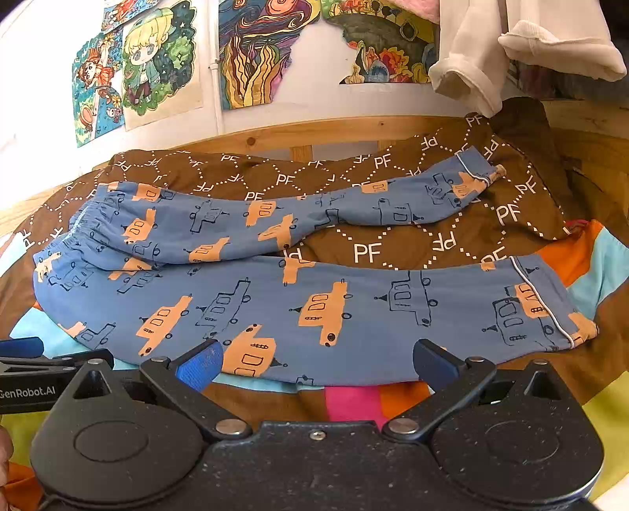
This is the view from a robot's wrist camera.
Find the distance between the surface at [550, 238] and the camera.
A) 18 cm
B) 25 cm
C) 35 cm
B)
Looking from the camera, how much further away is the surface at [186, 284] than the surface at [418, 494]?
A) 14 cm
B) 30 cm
B)
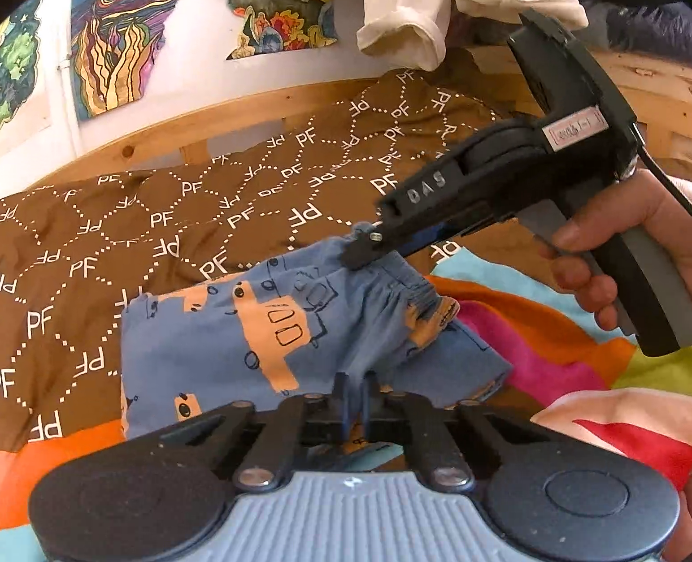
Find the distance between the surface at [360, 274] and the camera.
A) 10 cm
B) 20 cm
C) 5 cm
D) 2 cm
B)
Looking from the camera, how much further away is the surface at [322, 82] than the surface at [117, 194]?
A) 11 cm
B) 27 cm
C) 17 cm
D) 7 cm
C)
